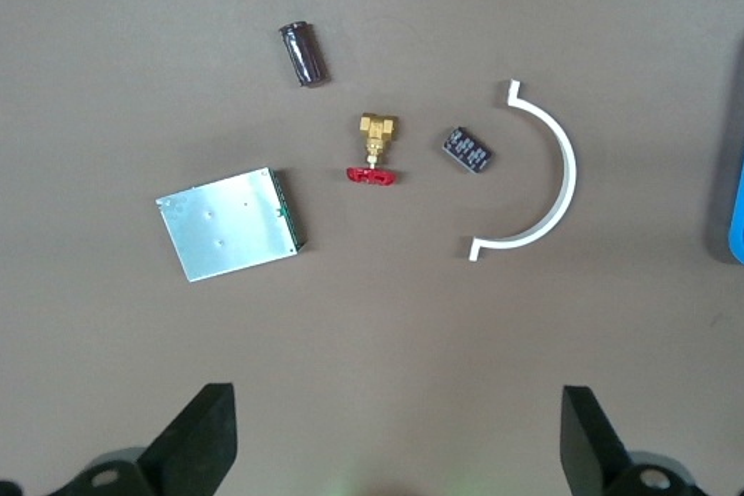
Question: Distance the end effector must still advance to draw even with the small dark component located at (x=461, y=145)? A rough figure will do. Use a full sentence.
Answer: The approach depth from the fingertips to the small dark component located at (x=461, y=145) is about 0.43m.

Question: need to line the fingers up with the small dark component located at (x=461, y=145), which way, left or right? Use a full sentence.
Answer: The side of the gripper that the small dark component located at (x=461, y=145) is on is the right.

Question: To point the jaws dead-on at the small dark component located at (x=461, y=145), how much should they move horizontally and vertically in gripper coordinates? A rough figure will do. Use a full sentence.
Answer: To line the gripper up with the small dark component located at (x=461, y=145) in its own frame, it should move 0.04m to the right and 0.09m up.

